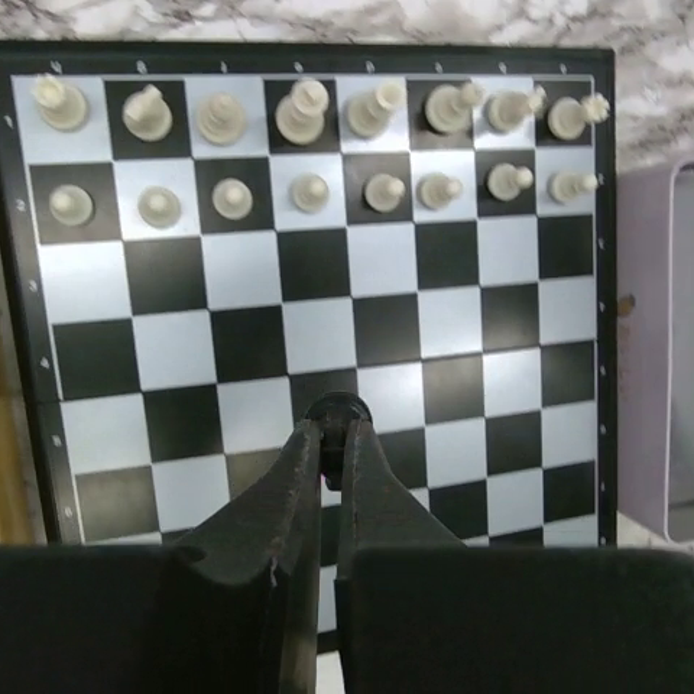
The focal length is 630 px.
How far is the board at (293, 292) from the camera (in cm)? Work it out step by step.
Actual span ≈ 27.7 cm
Edge pixels: (9, 291), (613, 295)
Span in pixels = sqrt((613 - 9)^2 + (295 - 291)^2) = 604 px
Distance = focal length * actual span / span in pixels = 630 * 27.7 / 604 = 28.9 cm
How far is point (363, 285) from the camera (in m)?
0.28
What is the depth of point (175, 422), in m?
0.27
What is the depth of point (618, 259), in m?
0.32
